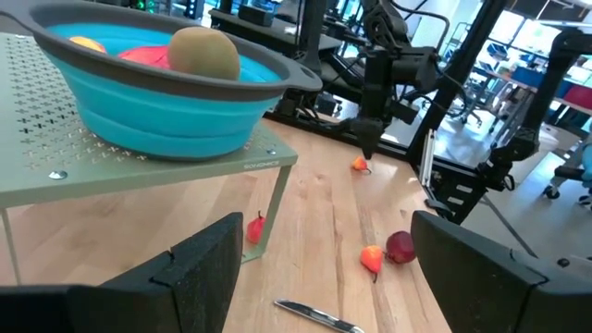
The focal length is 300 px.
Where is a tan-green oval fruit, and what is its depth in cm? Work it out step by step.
Location: (204, 55)
Endpoints: (170, 46), (239, 58)
Apparent size = √((239 - 170)² + (58 - 46)²) = 70 px
Real size ≈ 5.2 cm
Depth = focal length · real size / apparent size = 300 · 5.2 / 70 = 22.3 cm
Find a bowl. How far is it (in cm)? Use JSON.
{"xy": [173, 115], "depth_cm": 19.1}
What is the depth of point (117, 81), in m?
0.169
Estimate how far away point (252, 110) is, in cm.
22.0
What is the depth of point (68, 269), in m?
0.294
